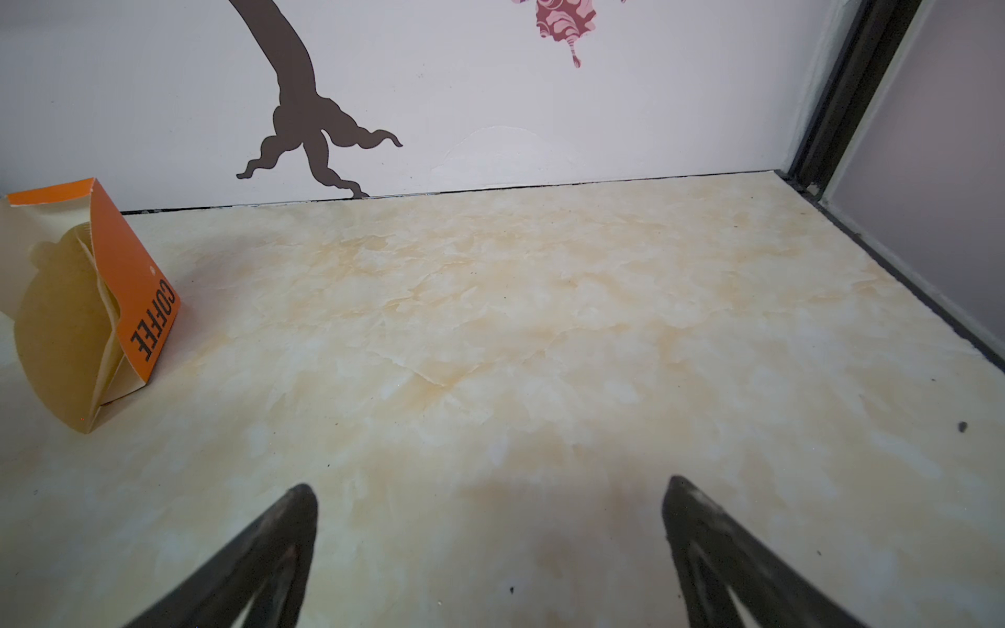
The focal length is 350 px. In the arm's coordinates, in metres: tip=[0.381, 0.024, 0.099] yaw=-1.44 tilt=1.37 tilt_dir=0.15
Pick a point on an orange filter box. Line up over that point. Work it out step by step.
Orange filter box: at (89, 299)
Where the gripper would land: (507, 600)
Offset right in the picture ≈ -0.270 m
Offset up in the picture ≈ 0.146 m
Picture right, in the arm's axes = (cos(yaw), sin(yaw)) = (cos(-1.44), sin(-1.44)) = (0.130, -0.991)
Picture up, in the arm's axes = (-sin(yaw), cos(yaw)) = (0.991, 0.130)
Move = offset right × picture right + offset up × picture up = -0.270 × (0.130, -0.991) + 0.146 × (0.991, 0.130) = (0.110, 0.287) m
Target = tip + move = (0.381, 0.024) + (0.110, 0.287) = (0.491, 0.311) m
Length of the move = √(0.110² + 0.287²) = 0.307 m
Lined up to begin with (within 0.02 m)? 0.307 ≥ 0.02, so no
